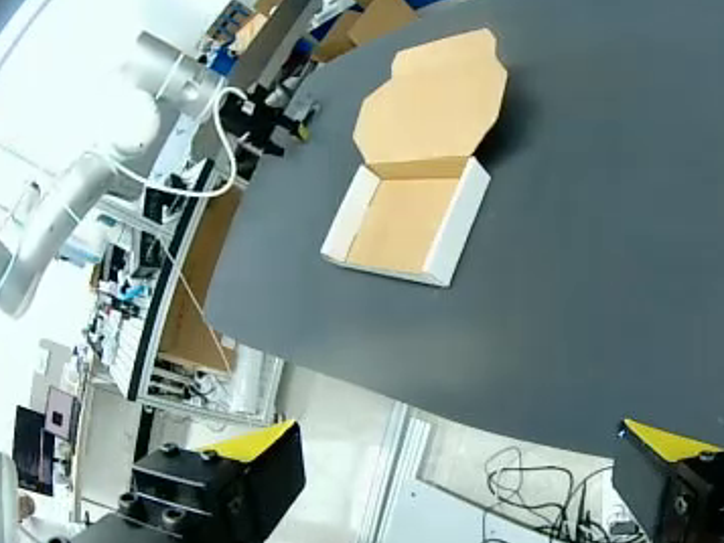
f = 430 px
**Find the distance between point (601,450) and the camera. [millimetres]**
roughly 273 mm

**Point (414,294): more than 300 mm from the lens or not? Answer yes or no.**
yes

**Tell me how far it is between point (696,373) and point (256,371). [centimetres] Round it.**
roughly 178 cm

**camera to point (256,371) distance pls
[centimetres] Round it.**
roughly 182 cm

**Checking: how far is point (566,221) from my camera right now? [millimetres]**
roughly 374 mm

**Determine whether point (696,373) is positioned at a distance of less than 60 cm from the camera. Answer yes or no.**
yes

